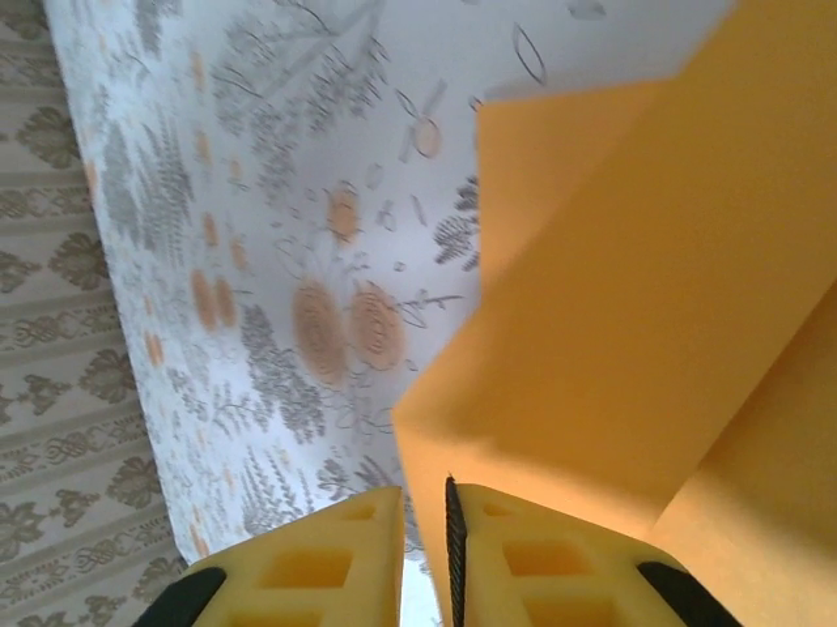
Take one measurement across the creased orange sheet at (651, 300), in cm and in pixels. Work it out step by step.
Actual span ≈ 4.4 cm
Edge pixels: (551, 222), (757, 383)
Span in the image = √((757 - 551)² + (383 - 222)²) = 261 px
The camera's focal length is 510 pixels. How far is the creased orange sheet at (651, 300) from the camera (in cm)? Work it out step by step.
Distance from the camera = focal length × actual span / span in the image = 510 × 4.4 / 261 = 8.6 cm
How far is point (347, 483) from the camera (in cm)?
20.8
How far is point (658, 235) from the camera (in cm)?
8.4
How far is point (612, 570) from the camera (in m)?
0.062
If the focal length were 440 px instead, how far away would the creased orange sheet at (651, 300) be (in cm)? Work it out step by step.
Distance from the camera = focal length × actual span / span in the image = 440 × 4.4 / 261 = 7.4 cm
